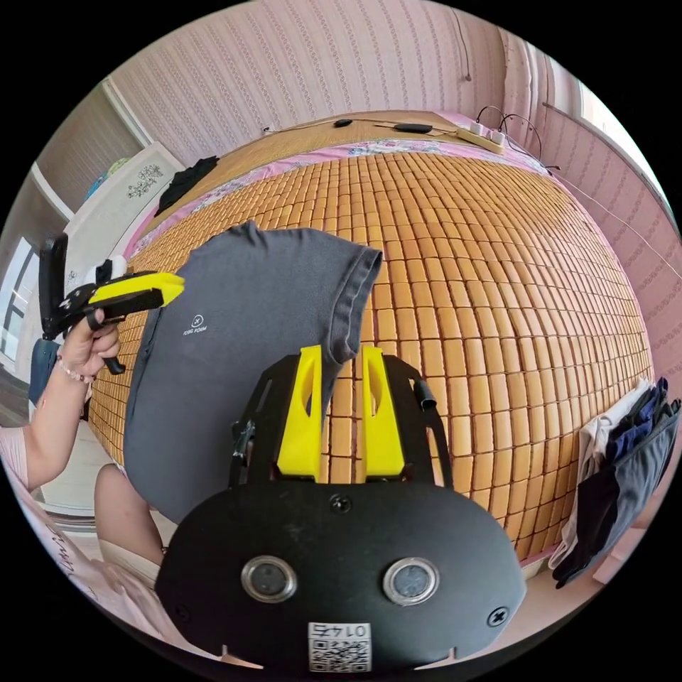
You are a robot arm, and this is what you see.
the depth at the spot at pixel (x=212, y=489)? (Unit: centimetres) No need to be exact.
19 cm
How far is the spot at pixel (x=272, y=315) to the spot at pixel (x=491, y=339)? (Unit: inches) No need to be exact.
11 in
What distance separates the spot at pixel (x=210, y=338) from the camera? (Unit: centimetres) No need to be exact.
27 cm
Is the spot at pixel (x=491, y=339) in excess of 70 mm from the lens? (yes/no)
Yes
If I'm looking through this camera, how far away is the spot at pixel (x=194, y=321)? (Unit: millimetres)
295 mm
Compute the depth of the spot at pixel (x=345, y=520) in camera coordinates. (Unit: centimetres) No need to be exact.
4 cm
